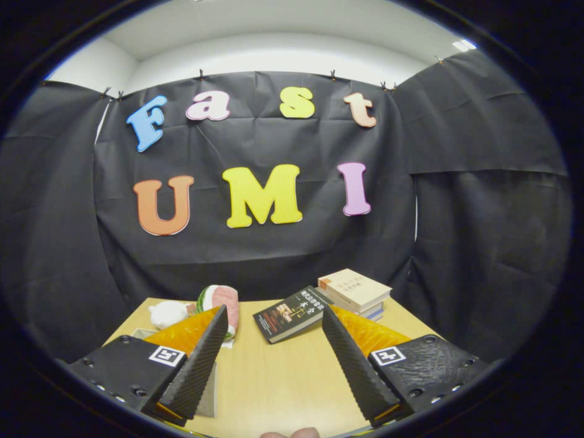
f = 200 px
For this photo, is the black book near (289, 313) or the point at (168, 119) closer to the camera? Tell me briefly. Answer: The black book near (289, 313) is closer.
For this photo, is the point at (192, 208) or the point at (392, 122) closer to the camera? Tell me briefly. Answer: The point at (192, 208) is closer.
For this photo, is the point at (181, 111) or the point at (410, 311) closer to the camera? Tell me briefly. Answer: The point at (181, 111) is closer.
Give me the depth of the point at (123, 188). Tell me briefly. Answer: Somewhere near 0.739 m.
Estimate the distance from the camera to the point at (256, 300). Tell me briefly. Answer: Around 0.913 m.
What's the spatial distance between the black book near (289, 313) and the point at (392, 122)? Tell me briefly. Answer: My estimate is 1.346 m.
